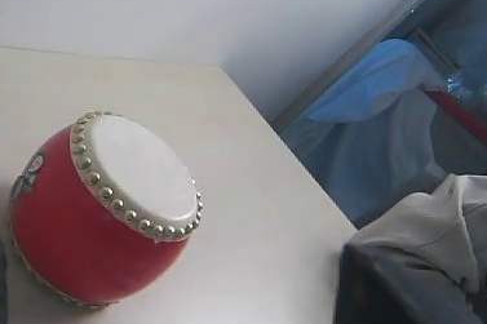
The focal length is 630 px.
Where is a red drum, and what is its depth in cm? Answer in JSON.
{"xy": [105, 203], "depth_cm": 43.4}
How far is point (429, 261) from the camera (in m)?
0.718
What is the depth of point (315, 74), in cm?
157.4
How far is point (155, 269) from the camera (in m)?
0.476
